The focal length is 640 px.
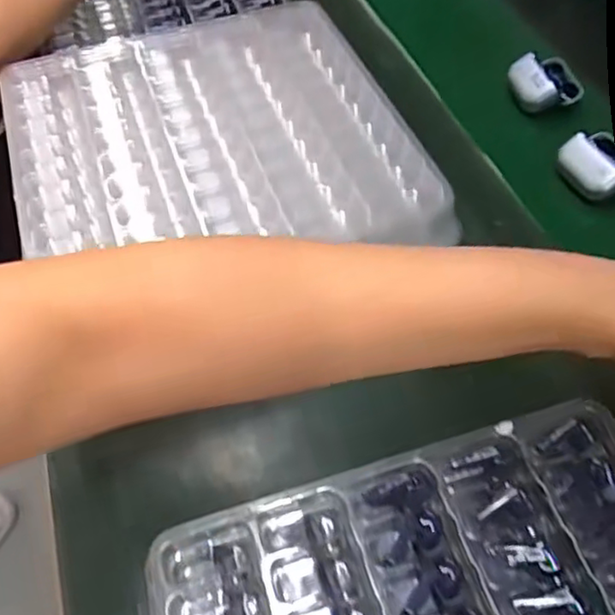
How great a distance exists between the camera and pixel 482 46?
29.82 inches

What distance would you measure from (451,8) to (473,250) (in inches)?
22.96

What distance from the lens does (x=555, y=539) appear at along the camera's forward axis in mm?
311

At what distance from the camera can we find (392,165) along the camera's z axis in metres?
0.415

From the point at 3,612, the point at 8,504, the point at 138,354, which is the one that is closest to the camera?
the point at 138,354

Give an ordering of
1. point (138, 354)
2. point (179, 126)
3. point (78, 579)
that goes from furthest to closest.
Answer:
point (179, 126) > point (78, 579) > point (138, 354)

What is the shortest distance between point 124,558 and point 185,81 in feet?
1.104

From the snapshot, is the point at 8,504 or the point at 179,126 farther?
the point at 8,504

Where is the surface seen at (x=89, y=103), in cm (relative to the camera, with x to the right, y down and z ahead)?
(-15.4, -14.5, 45.1)

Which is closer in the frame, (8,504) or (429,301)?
(429,301)

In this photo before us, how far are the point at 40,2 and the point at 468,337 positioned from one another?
597 mm

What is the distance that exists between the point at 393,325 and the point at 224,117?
0.269 meters

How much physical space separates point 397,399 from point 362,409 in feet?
0.083

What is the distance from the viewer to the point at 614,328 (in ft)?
0.811

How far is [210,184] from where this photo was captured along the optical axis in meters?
0.409

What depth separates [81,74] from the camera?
46.5 cm

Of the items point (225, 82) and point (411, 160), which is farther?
point (225, 82)

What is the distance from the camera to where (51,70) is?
1.581ft

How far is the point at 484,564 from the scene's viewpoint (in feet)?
0.997

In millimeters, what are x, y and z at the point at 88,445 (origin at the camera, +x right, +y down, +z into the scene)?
(-136, 86, 395)

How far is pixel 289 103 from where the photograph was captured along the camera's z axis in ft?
1.545

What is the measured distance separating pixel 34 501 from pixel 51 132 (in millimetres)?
889

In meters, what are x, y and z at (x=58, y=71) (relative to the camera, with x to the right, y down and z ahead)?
(-0.189, -0.179, 0.483)
